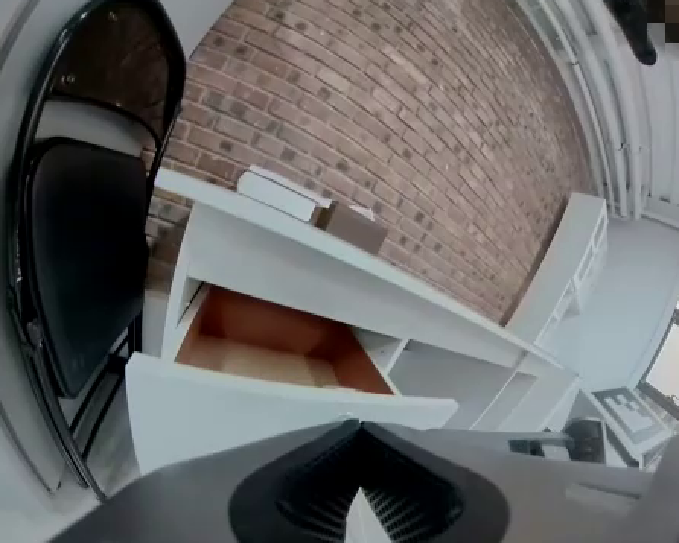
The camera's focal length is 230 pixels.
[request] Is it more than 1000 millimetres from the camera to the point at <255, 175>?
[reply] No
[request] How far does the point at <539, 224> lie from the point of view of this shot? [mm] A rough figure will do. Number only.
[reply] 1289
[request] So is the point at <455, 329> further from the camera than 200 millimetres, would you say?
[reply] Yes
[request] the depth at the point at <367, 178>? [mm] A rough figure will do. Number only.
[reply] 820
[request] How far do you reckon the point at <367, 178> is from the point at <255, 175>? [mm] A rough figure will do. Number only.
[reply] 475
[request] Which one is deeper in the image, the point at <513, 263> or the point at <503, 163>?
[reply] point at <513, 263>
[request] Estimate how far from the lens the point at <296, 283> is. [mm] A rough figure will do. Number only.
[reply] 258
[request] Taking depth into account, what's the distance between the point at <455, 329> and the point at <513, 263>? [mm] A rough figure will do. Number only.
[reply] 1318
